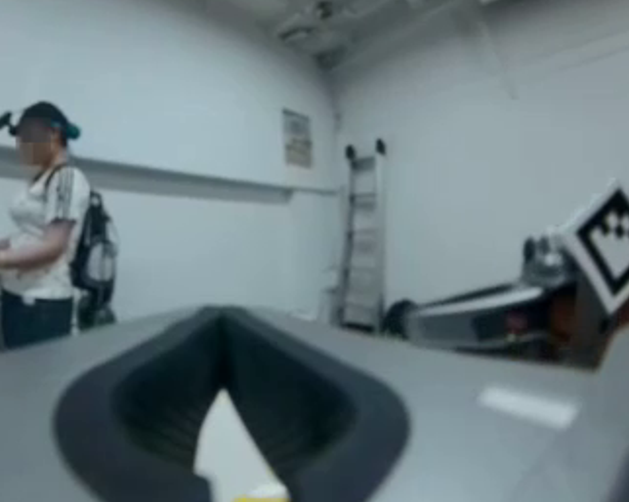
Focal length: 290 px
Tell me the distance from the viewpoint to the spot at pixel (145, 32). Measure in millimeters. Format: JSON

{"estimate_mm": 1403}

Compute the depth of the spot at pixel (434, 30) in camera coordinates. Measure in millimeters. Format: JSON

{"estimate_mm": 2537}

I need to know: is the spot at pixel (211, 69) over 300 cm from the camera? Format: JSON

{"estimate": false}

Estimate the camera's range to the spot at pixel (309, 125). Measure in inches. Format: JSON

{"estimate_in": 118.7}

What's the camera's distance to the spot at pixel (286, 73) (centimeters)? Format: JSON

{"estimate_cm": 267.3}

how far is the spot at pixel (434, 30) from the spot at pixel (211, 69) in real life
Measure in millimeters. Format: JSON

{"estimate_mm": 2341}

